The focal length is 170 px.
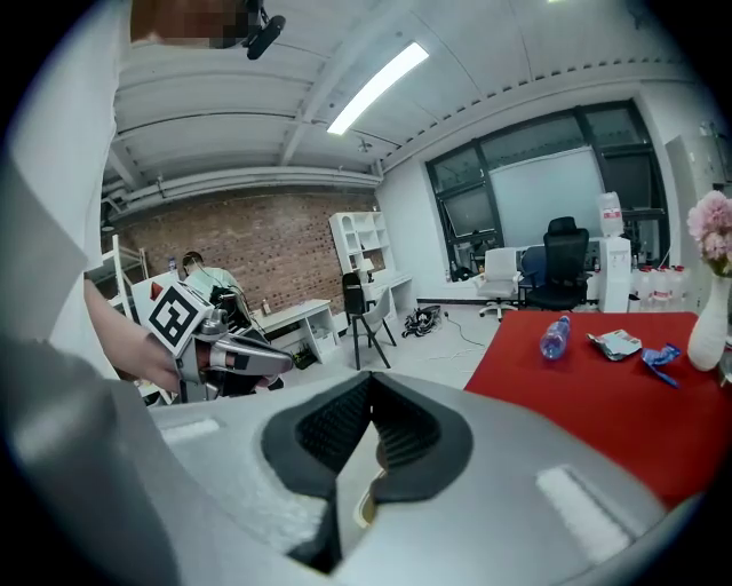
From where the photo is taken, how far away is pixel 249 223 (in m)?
1.944

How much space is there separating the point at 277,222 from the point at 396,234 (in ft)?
6.864

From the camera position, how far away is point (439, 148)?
225.6 cm

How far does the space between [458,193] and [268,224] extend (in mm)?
2998

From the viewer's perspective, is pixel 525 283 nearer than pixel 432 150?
Yes

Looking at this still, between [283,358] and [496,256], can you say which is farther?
[496,256]

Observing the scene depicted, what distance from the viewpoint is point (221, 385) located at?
0.179 m

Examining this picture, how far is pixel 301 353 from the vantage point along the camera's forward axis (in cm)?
223.3

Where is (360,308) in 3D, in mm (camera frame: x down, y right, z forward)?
(306, -143, 2493)

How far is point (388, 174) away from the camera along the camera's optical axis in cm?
295.3

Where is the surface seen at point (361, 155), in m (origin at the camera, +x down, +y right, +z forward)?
(-2.257, -0.149, 2.530)

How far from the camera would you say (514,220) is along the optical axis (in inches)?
79.92

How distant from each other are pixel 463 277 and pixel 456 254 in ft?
1.604

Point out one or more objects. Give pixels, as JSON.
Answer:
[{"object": "bottle", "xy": [555, 337]}]

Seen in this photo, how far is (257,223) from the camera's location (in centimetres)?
201.1

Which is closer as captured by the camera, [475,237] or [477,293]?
[477,293]

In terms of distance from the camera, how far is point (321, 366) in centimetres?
195.6

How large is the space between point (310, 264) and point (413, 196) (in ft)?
6.853
